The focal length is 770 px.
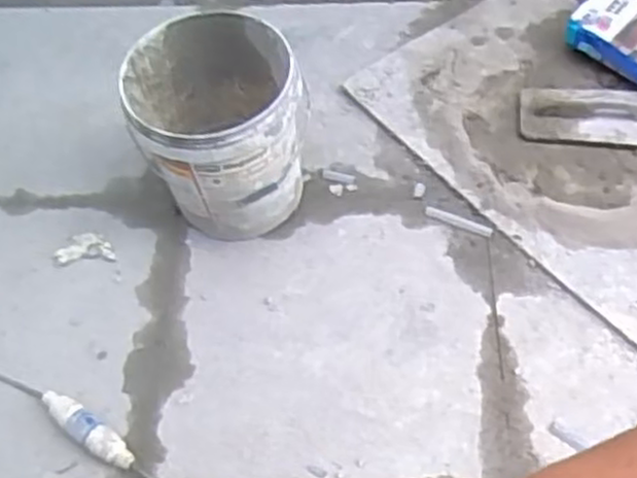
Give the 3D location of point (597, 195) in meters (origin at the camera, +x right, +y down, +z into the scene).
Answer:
(0.531, -0.083, 1.459)

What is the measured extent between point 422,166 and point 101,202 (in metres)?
0.62

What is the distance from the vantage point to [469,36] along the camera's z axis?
1.69 meters

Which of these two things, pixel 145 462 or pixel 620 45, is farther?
pixel 620 45

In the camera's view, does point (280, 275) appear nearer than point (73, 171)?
Yes

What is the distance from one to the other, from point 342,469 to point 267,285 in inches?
14.12

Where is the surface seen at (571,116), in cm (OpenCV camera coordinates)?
(50.9, -24.5, 154.7)

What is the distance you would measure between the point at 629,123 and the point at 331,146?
1.953 ft

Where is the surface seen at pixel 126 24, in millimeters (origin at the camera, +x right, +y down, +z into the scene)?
(-422, -471, 1733)

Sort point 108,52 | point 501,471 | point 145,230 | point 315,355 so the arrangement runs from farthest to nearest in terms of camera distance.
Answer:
1. point 108,52
2. point 145,230
3. point 315,355
4. point 501,471

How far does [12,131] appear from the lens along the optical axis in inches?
62.80

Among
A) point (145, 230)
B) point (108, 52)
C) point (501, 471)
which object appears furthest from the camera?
point (108, 52)

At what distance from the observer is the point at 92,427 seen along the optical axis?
47.64 inches

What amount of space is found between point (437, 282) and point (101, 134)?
0.75 metres

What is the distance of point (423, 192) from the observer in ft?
4.91

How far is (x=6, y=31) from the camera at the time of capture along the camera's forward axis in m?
1.77

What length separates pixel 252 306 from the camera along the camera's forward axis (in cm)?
137.1

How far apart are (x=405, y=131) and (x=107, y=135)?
0.61 metres

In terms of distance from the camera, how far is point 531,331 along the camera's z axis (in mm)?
1326

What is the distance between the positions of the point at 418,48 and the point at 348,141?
0.983 feet

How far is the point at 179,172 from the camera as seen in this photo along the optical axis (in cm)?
128.7

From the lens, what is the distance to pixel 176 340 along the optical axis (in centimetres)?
133.7

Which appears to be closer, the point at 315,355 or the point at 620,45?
the point at 315,355
